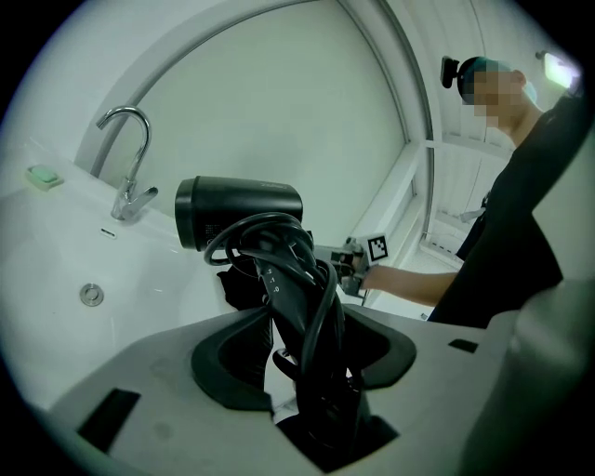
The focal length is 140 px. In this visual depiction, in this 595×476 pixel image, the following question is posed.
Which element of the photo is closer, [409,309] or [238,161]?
[238,161]

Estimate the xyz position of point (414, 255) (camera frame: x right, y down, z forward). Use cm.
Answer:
(317.1, 49.0, 321.9)

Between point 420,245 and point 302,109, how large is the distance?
4.219 metres

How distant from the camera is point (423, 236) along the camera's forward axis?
305.7cm

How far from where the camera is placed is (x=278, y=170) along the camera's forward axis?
0.626 m

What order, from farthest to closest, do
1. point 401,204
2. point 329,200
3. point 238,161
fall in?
point 401,204 > point 329,200 > point 238,161

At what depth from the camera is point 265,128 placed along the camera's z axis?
50.4 cm

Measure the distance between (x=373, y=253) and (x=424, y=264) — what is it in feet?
14.027

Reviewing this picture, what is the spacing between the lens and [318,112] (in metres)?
0.581

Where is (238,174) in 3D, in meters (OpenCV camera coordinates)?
(-0.255, -0.267, 0.535)

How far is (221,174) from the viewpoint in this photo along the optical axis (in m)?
0.496

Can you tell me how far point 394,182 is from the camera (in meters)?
1.131

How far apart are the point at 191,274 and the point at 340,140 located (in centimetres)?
97.7

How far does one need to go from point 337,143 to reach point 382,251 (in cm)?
74.2

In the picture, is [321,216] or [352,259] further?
[321,216]

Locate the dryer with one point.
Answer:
[237, 211]

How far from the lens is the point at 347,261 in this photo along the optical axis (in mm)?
305

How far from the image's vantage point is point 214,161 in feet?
1.501
